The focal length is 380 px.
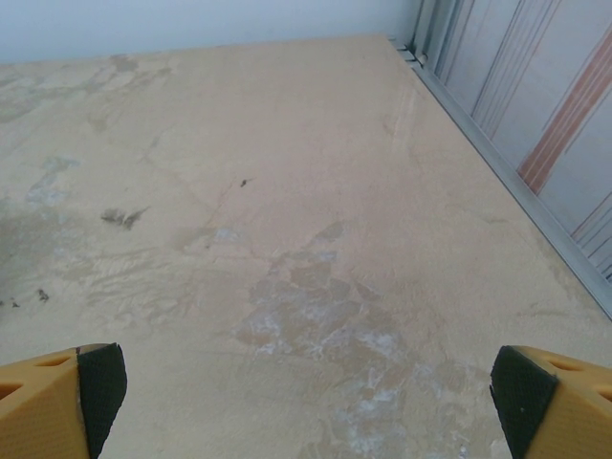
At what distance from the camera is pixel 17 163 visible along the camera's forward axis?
0.33 meters

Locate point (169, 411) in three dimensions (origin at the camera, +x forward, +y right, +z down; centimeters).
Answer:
(20.5, -7.3, 10.1)

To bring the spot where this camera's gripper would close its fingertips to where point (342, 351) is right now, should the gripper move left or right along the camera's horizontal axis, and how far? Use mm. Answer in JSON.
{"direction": "right", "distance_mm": 23}

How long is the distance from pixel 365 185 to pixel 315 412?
18.4 cm

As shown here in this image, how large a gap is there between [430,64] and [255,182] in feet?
1.08

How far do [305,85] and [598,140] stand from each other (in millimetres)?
278

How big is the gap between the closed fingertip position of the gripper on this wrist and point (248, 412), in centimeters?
13.5

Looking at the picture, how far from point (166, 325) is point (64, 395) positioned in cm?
16.9

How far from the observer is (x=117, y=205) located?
29.9 cm

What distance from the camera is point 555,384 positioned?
0.07 metres

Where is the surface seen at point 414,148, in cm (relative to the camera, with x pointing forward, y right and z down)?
(35.4, 10.4, -7.4)

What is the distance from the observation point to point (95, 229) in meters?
0.28

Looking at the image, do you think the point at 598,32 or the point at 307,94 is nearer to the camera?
the point at 598,32

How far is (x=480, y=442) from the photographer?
200 millimetres

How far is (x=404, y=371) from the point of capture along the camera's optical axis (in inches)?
8.77

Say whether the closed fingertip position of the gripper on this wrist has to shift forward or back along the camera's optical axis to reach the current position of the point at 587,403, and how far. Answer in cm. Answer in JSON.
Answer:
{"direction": "back", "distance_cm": 2.9}

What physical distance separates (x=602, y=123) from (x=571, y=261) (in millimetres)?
113

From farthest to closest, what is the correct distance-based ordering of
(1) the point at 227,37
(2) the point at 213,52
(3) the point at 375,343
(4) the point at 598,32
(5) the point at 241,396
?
(1) the point at 227,37 > (2) the point at 213,52 > (4) the point at 598,32 > (3) the point at 375,343 > (5) the point at 241,396

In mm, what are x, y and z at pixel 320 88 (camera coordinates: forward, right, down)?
(415, 19, -153)

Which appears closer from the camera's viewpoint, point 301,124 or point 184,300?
point 184,300

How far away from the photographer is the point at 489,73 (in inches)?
16.22

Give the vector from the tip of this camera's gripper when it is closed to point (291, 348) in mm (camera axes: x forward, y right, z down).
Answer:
(136, -8, 40)

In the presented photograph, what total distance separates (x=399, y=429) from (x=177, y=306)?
0.500 feet

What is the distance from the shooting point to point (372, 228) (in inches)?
11.48

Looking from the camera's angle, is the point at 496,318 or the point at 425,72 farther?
the point at 425,72

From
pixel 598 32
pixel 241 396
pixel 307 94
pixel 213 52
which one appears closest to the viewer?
pixel 241 396

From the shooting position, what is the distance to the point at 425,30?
0.49 meters
